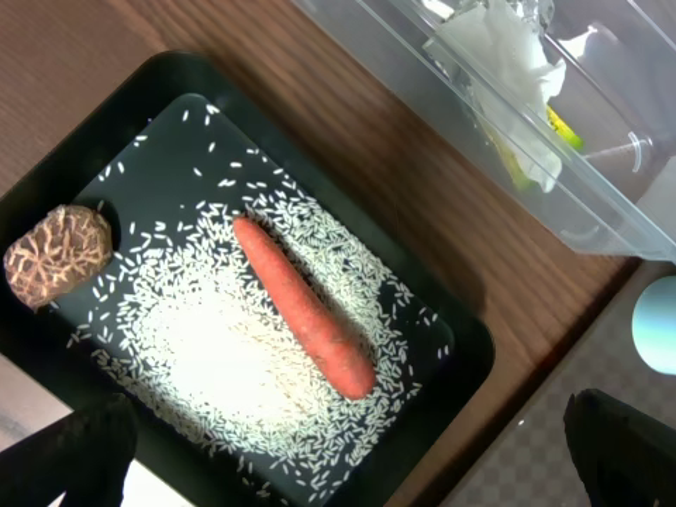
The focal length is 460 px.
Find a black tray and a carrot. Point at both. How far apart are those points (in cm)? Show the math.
Black tray: pixel (28, 337), depth ≈ 26.6 cm
Carrot: pixel (328, 342), depth ≈ 27.7 cm
Gap in the image plane ≈ 17.6 cm
Depth gap = 27.7 − 26.6 = 1.1 cm
Straight-line distance = √(gap in the image plane² + depth gap²) = √(17.6² + 1.1²) = 17.6 cm
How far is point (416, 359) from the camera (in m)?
0.318
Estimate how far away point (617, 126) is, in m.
0.350
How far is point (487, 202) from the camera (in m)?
0.332
